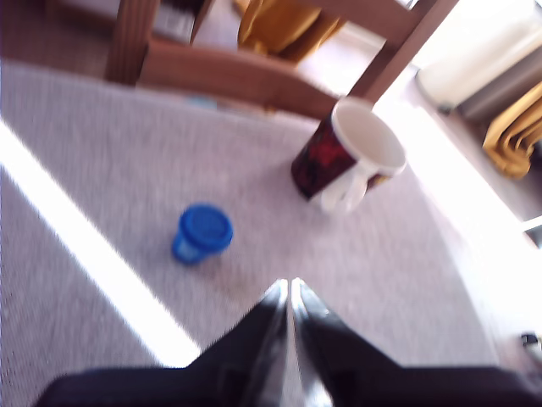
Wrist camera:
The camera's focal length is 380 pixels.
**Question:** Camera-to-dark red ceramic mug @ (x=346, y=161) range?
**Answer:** 32.4 centimetres

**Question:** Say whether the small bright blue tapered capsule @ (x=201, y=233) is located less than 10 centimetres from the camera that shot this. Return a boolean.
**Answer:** False

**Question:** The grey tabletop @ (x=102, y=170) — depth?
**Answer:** 27.4 centimetres

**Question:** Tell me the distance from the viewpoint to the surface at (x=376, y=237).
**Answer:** 39.3 centimetres

